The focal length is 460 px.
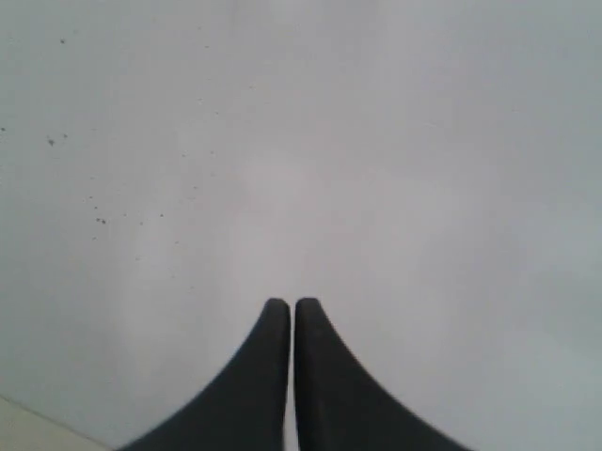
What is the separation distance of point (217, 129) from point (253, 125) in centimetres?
4.8

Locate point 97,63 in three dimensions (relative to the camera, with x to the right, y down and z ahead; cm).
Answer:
(-26.6, -18.8, 61.6)

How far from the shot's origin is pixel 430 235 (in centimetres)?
49.8

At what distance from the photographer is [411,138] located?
494 mm

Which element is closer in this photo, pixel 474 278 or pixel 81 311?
pixel 474 278

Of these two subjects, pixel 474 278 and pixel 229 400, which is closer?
pixel 229 400

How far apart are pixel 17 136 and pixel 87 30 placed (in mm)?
190

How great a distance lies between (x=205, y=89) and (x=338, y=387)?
539mm

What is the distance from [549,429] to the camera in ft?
1.578

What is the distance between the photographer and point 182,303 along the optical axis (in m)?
0.609

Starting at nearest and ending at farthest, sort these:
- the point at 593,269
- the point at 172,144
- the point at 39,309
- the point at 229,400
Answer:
1. the point at 229,400
2. the point at 593,269
3. the point at 172,144
4. the point at 39,309

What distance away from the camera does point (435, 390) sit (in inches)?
20.21

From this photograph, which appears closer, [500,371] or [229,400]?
[229,400]

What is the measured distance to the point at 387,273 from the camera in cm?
51.8

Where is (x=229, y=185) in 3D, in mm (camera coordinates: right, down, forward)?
(-86, -26, 572)

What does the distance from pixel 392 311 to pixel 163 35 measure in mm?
436

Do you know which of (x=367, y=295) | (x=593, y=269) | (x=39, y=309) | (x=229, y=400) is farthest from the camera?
(x=39, y=309)

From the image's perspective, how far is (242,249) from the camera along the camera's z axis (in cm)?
57.4

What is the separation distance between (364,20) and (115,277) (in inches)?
18.13

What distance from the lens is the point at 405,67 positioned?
1.603 ft

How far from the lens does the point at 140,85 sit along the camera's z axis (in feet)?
1.971

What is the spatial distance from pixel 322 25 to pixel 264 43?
71 mm

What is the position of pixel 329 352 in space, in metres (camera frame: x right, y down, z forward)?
(0.006, 0.028, 0.089)
